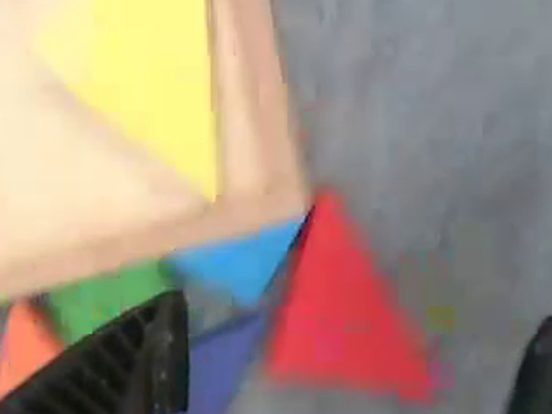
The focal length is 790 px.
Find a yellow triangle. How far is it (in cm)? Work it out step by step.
Pixel: (141, 58)
Edges: (38, 50), (208, 37)
Size in pixels = √((208 − 38)² + (50 − 37)²) = 170 px
True size ≈ 5.0 cm
Distance from the camera = focal length × true size / size in pixels = 790 × 5.0 / 170 = 23.2 cm
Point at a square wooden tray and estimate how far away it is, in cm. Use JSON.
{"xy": [258, 39], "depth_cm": 24.2}
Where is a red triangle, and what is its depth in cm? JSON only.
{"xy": [345, 308], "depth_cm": 27.3}
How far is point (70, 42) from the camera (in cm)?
22.9
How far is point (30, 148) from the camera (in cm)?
23.4
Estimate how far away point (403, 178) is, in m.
0.275
